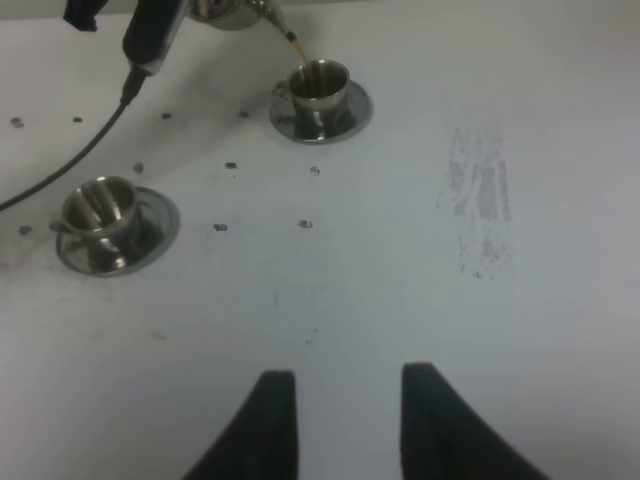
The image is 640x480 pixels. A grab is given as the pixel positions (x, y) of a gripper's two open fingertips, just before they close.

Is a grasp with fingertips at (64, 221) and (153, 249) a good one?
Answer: Yes

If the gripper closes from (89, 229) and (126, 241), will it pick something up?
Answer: No

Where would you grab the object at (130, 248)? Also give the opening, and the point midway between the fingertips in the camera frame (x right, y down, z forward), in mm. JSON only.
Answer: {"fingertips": [[58, 258], [161, 208]], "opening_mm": 87, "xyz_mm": [-166, -9, 488]}

